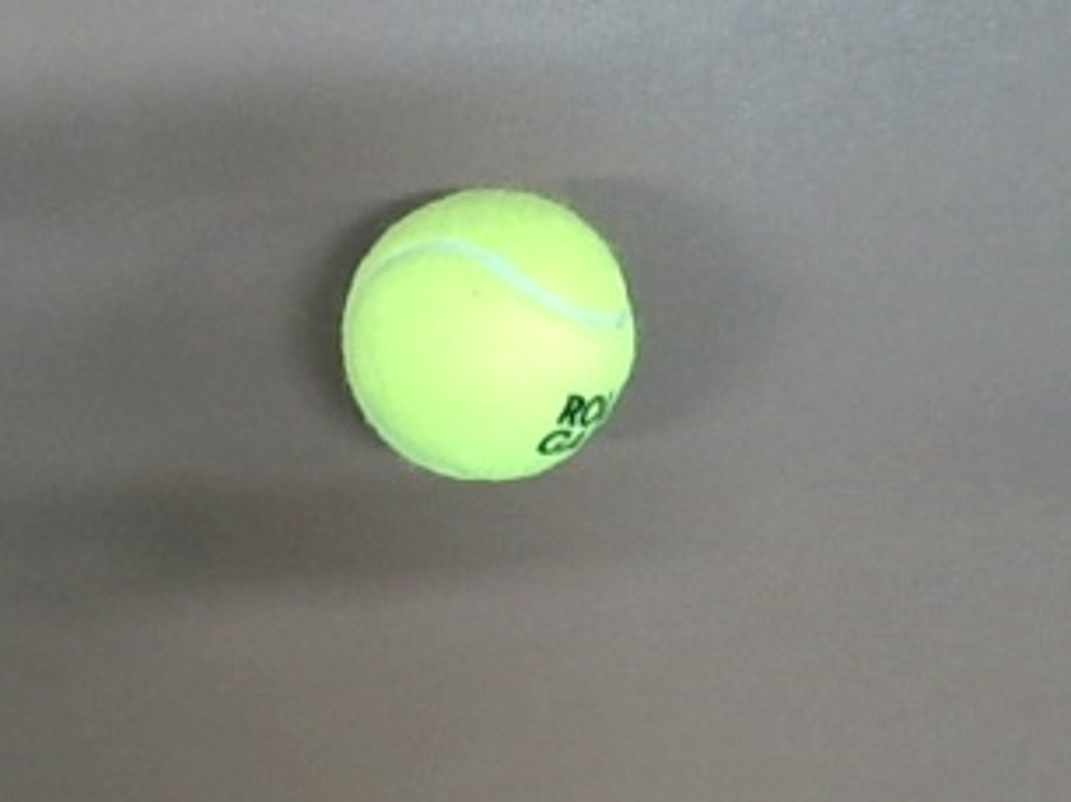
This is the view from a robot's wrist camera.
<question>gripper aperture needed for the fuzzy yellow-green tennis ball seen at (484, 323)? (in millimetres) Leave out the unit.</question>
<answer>66</answer>
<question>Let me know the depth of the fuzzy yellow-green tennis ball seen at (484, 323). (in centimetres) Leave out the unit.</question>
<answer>29.7</answer>
